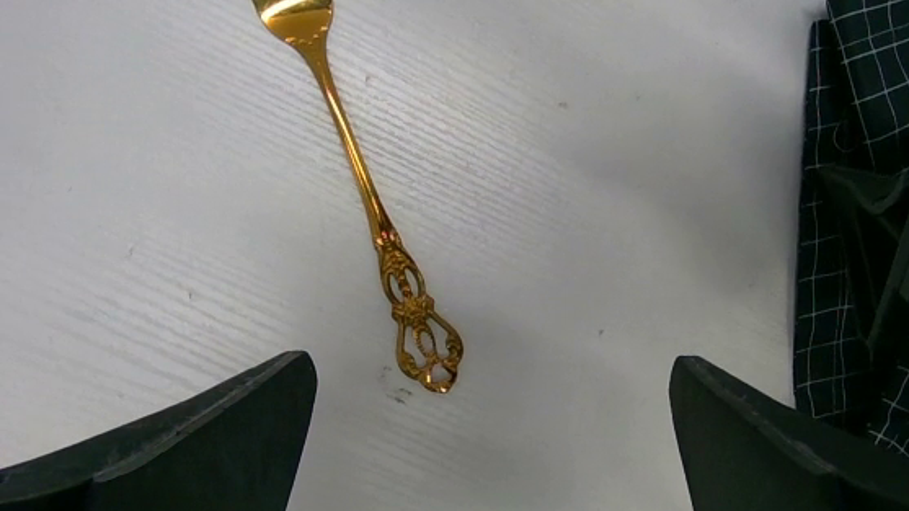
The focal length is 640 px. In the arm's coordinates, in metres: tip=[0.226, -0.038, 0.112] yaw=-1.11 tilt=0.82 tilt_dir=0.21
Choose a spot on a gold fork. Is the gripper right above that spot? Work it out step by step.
Gold fork: at (336, 121)
Where the gripper would land: (434, 313)
Error right in the image ≈ -0.036 m
Error up in the image ≈ 0.071 m
Image right, in the arm's axes = (cos(yaw), sin(yaw)) = (cos(-1.11), sin(-1.11)) = (0.445, -0.896)
Image up, in the arm's axes = (-sin(yaw), cos(yaw)) = (0.896, 0.445)
Move = error right × image right + error up × image up = -0.036 × (0.445, -0.896) + 0.071 × (0.896, 0.445) = (0.048, 0.064) m
New position = tip + move = (0.226, -0.038) + (0.048, 0.064) = (0.274, 0.026) m
Length of the move = √(0.048² + 0.064²) = 0.080 m
Lined up (within 0.02 m)? 0.080 ≥ 0.02, so no
